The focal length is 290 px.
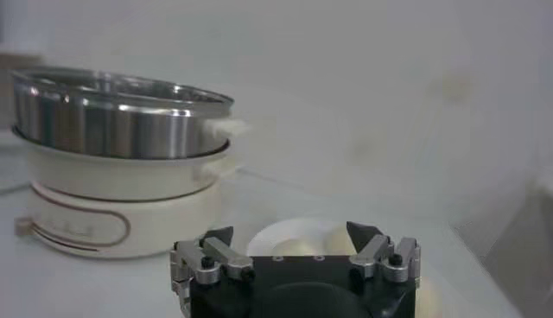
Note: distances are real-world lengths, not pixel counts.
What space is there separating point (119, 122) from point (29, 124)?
97mm

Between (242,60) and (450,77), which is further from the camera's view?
(242,60)

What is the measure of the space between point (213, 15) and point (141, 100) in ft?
1.68

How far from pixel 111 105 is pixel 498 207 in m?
0.78

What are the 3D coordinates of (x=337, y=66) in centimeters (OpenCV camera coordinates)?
(13.5, -22.6, 65.5)

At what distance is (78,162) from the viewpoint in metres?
0.31

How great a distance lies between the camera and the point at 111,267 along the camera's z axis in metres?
0.36

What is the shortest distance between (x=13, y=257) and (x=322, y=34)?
664 mm

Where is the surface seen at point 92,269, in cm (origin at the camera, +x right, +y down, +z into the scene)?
(-23.0, 12.9, 34.8)

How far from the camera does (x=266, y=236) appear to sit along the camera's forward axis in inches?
19.37

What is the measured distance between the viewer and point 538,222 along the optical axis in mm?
636

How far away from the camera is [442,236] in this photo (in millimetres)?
661

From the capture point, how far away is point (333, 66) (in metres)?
0.66

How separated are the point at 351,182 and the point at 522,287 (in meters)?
0.47

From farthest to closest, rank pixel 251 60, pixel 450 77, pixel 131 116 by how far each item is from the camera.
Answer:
1. pixel 251 60
2. pixel 450 77
3. pixel 131 116

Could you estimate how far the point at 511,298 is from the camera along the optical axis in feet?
2.25

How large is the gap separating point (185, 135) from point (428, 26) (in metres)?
0.56

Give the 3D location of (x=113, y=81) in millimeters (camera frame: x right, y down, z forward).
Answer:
(-301, -150, 514)

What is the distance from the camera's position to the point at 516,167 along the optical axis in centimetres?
62.2

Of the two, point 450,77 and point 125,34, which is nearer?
point 450,77

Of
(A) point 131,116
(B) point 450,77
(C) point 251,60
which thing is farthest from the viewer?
(C) point 251,60

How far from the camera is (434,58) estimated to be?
610mm

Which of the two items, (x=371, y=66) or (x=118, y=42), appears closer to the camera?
(x=371, y=66)
